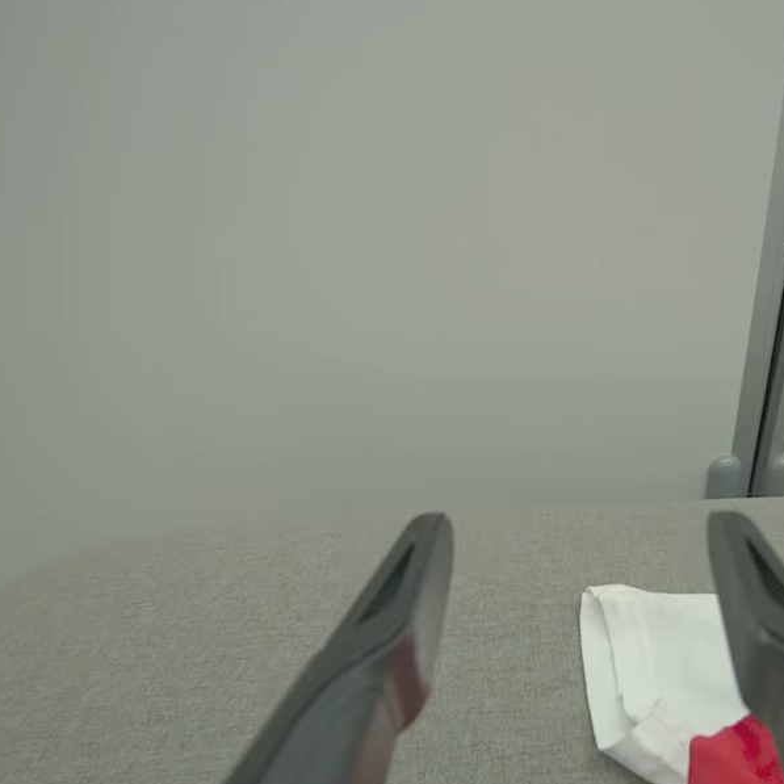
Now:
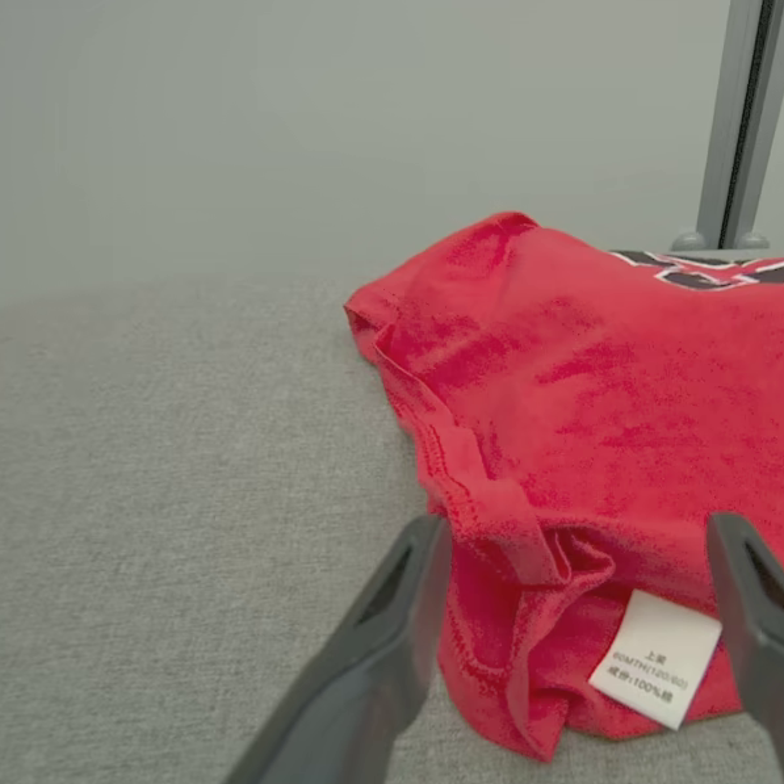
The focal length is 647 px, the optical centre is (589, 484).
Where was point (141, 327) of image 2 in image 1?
[229, 585]
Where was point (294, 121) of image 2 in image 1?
[370, 361]
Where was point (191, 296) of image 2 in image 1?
[276, 548]
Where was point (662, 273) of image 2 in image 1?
hidden
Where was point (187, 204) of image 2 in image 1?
[263, 426]
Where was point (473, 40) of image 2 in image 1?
[534, 298]
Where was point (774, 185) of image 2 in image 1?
out of view
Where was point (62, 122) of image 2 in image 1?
[163, 357]
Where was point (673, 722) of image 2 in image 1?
out of view
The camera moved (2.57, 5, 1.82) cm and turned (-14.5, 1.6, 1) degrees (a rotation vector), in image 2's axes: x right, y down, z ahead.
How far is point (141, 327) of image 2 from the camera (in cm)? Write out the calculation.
Match in image 1: (229, 585)
Lens distortion: too large to triangulate
Estimated depth ≈ 32.1 cm
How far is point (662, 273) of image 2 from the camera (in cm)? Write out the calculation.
Match in image 1: hidden, so can't triangulate
Estimated depth ≈ 24.5 cm
